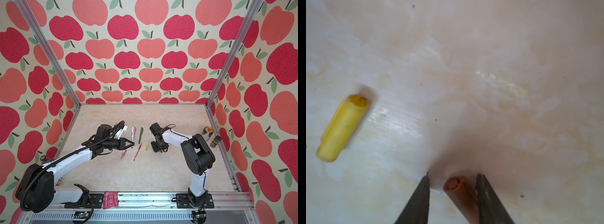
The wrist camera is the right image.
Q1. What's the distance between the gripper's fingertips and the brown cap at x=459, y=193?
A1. Looks like 10mm.

